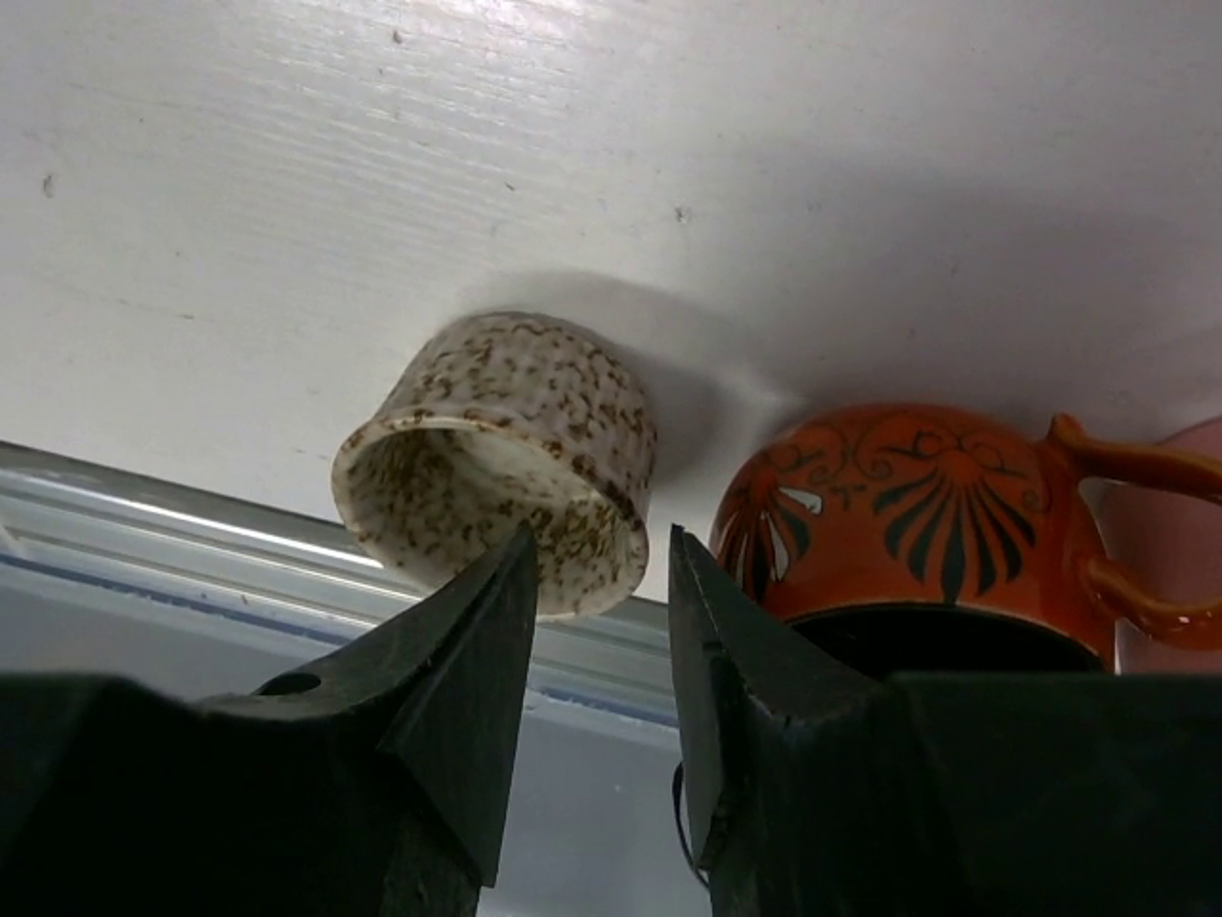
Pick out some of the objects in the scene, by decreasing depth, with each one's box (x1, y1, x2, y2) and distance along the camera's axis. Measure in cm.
1. speckled ceramic cup: [332, 313, 657, 619], 14.3 cm
2. pink cup: [1098, 418, 1222, 672], 13.2 cm
3. orange ceramic mug: [712, 405, 1222, 674], 13.1 cm

